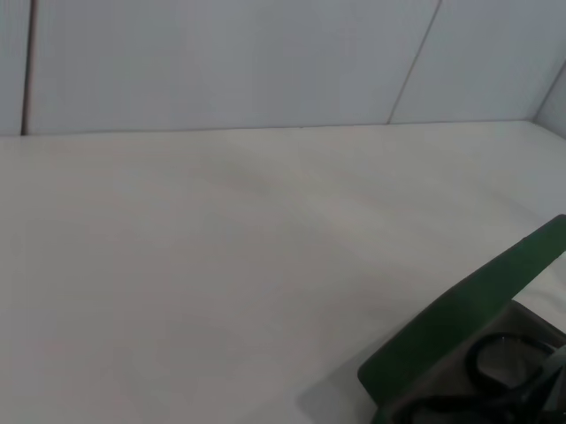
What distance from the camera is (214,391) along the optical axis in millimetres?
230

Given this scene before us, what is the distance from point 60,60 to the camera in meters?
0.344

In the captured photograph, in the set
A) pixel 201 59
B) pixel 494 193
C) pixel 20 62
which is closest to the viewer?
pixel 20 62

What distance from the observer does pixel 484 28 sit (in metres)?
0.620

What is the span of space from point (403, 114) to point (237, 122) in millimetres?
242

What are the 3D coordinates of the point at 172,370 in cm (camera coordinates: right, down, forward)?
(-4.5, 6.7, 23.3)

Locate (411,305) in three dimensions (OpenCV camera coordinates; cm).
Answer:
(8.2, 5.5, 32.9)

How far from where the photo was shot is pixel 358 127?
0.587 m

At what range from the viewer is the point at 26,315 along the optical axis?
0.235m

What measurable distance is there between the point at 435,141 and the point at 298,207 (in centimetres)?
30.1

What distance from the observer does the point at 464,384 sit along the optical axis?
28.0 centimetres

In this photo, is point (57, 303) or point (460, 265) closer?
point (57, 303)

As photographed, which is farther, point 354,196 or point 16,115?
point 354,196

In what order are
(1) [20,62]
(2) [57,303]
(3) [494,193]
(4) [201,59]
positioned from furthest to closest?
(3) [494,193]
(4) [201,59]
(1) [20,62]
(2) [57,303]

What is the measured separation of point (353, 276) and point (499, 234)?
0.186 m

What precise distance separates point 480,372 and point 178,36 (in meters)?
0.287

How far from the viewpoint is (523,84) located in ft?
2.526

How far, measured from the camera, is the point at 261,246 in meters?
0.335

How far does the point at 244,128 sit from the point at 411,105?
0.238m

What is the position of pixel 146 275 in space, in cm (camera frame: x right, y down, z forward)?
(-6.8, 3.1, 28.0)

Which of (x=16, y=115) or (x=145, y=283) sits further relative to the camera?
(x=16, y=115)

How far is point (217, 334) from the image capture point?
0.850 ft

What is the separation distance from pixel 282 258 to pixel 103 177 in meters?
0.128
